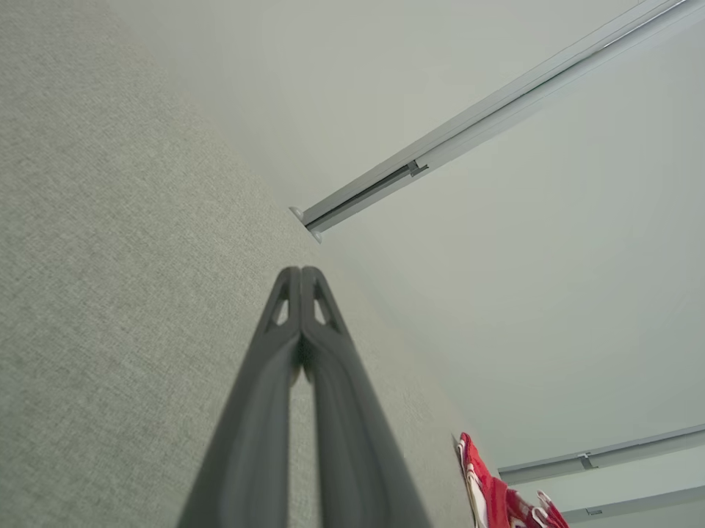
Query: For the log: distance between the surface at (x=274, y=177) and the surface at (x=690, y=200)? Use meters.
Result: They're about 0.788 meters apart.
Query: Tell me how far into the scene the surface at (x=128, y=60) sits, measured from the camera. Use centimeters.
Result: Roughly 29.6 centimeters.
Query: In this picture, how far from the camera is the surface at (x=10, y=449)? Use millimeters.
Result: The camera is 121 millimeters from the surface at (x=10, y=449).
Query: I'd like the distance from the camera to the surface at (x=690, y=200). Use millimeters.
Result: It's roughly 719 millimeters from the lens.
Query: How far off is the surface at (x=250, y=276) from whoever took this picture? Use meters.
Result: Its depth is about 0.291 meters.
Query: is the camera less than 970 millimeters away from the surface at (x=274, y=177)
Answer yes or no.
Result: yes
